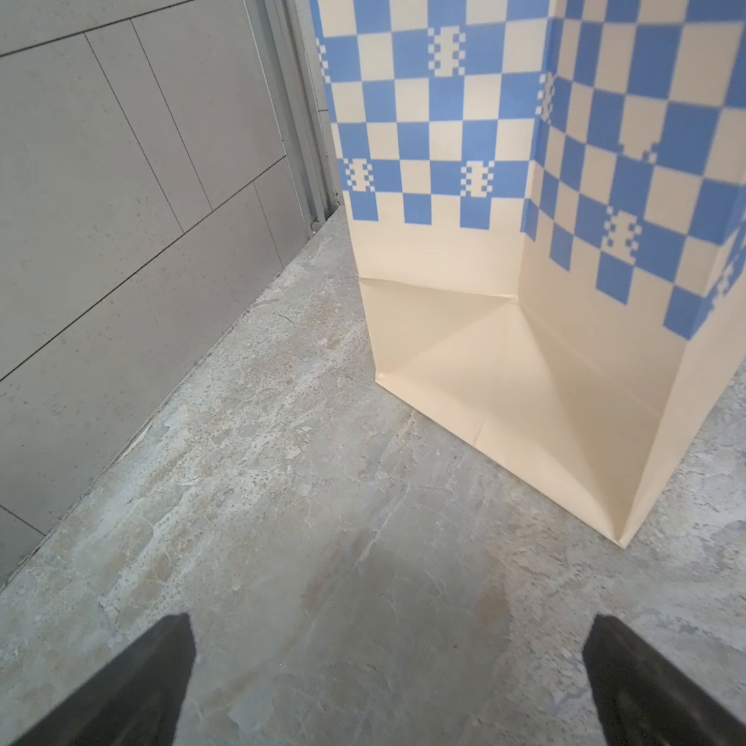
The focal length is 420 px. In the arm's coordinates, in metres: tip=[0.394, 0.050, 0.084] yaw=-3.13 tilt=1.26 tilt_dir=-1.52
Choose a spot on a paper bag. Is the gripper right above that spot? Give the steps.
Paper bag: pixel (596, 159)
Going straight down, the gripper lands at: (415, 708)
Gap right in the image ≈ 0.068 m
Gap up in the image ≈ 0.094 m
Image right, in the arm's axes = (cos(yaw), sin(yaw)) = (cos(-3.13), sin(-3.13)) = (-1.000, -0.012)
Image up, in the arm's axes = (-sin(yaw), cos(yaw)) = (0.012, -1.000)
Move = gap right · image right + gap up · image up = 0.068 · (-1.000, -0.012) + 0.094 · (0.012, -1.000) = (-0.067, -0.095) m
New position = tip + move = (0.394, 0.050) + (-0.067, -0.095) = (0.327, -0.045) m
Distance to move = √((-0.067)² + (-0.095)²) = 0.116 m
Lined up (within 0.02 m)? 0.116 ≥ 0.02, so no
